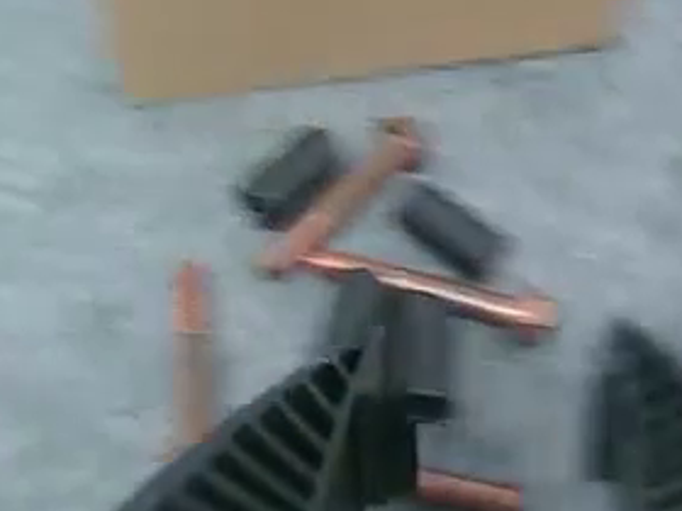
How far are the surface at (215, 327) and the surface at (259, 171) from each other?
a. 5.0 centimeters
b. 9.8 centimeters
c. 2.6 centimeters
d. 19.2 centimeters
a

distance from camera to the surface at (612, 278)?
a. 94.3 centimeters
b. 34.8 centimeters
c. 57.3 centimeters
b

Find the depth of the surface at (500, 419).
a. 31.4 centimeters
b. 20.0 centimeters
a

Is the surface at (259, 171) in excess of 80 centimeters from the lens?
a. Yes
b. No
b

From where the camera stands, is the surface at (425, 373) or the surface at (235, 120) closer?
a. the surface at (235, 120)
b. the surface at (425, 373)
b

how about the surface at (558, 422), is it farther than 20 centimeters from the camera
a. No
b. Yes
b

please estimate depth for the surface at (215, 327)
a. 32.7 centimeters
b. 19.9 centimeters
a

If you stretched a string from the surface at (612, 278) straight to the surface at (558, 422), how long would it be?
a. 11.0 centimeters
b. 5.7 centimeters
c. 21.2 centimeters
b

